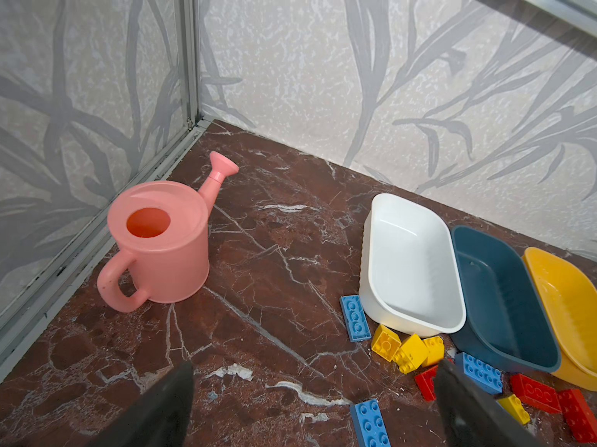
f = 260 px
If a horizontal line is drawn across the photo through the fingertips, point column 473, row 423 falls below it.
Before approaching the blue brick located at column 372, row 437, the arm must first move 7.1 cm right and 25.3 cm down.
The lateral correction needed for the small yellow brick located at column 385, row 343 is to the right.
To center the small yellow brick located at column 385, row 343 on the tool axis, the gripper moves 10.7 cm right and 22.3 cm down.
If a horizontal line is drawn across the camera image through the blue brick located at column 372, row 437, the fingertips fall above it.
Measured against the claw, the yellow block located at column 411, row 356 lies right.
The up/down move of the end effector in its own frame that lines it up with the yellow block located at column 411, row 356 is 22.6 cm down.
